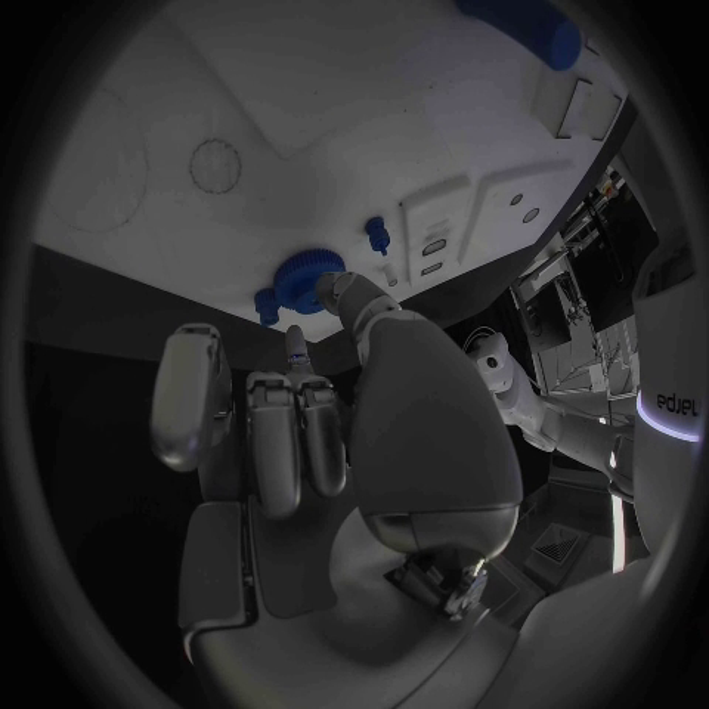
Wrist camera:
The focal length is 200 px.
(1) Point to a gear.
Solution: column 296, row 285
(2) Determine whether point column 386, row 198 is positioned at a distance of less than 5 centimeters from the camera. Reply YES or NO.
Solution: NO
